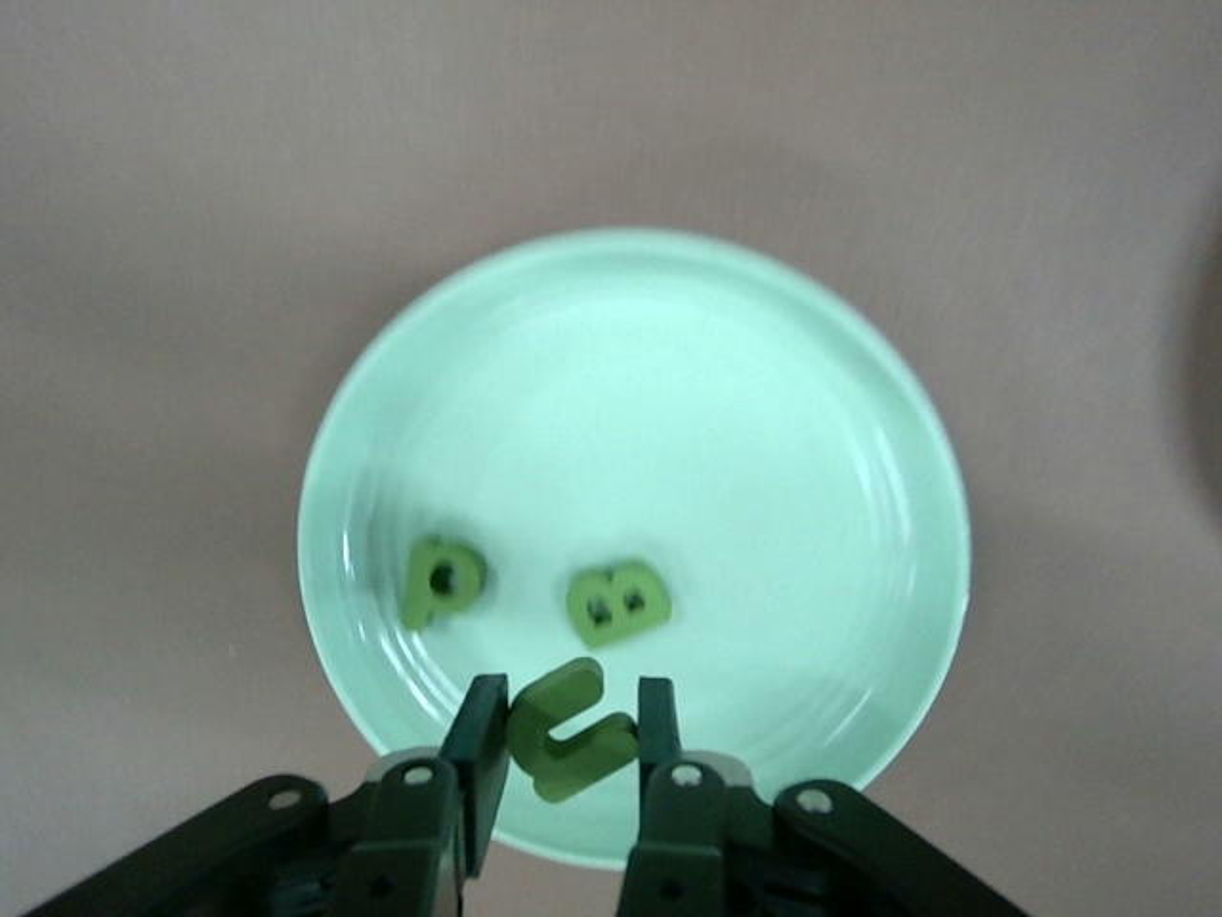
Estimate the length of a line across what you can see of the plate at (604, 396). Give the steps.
Actual size ≈ 19.0 cm
Opposite edges: (309, 466), (969, 544)
Apparent size = √((969 − 309)² + (544 − 466)²) = 665 px
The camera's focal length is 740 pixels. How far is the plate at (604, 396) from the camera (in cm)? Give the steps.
Depth = focal length × actual size ÷ apparent size = 740 × 19.0 ÷ 665 = 21.1 cm
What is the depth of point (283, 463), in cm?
24.6
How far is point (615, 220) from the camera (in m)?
0.221
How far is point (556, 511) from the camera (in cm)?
23.8
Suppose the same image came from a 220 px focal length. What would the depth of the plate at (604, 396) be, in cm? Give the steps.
Depth = focal length × actual size ÷ apparent size = 220 × 19.0 ÷ 665 = 6.3 cm
